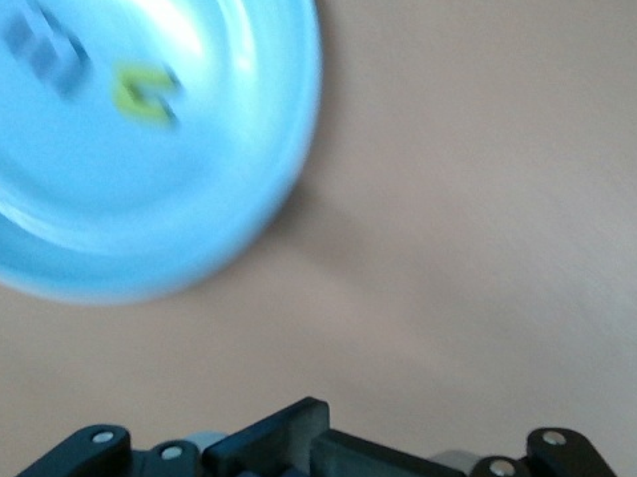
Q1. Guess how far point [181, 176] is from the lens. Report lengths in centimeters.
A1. 23.0 centimeters.

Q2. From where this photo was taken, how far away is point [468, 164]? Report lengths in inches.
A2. 8.9 inches.

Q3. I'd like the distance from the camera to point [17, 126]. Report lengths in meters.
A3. 0.233 meters.

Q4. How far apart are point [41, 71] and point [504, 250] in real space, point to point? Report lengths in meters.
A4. 0.219 meters.

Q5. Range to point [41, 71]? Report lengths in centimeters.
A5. 22.7 centimeters.

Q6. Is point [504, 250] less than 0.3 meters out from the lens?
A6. Yes.

